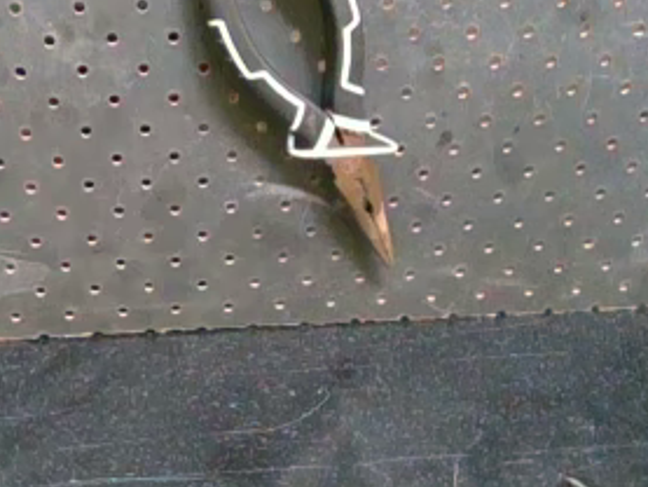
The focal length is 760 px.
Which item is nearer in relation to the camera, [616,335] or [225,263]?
[225,263]

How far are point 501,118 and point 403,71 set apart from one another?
54 mm

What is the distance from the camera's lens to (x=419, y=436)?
33.5cm

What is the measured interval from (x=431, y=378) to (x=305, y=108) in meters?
0.139

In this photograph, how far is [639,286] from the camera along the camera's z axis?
1.422 feet

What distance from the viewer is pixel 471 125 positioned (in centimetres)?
36.8

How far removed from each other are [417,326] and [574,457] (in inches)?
3.91

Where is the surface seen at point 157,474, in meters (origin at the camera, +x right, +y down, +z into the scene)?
(-0.066, 0.092, 0.295)

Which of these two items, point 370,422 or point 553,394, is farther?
point 553,394

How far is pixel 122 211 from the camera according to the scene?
1.122ft

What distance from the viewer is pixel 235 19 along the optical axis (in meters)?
0.315

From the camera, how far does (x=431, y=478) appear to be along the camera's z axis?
31.3cm

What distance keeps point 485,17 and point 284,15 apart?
0.088m

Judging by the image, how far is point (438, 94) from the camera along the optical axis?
0.357 meters

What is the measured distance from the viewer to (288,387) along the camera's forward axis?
35.2 centimetres

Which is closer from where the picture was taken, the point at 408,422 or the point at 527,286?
the point at 408,422

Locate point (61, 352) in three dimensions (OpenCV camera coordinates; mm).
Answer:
(-127, 53, 352)

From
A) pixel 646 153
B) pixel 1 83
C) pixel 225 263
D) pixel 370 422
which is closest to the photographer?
pixel 1 83

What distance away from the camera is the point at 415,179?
373 mm

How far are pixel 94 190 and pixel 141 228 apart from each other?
0.029 meters

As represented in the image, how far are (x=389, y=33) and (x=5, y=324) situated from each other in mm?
223

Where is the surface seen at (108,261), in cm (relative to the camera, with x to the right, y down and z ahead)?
(-10.2, 0.8, 35.0)

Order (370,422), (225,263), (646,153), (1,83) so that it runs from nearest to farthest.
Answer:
1. (1,83)
2. (370,422)
3. (225,263)
4. (646,153)
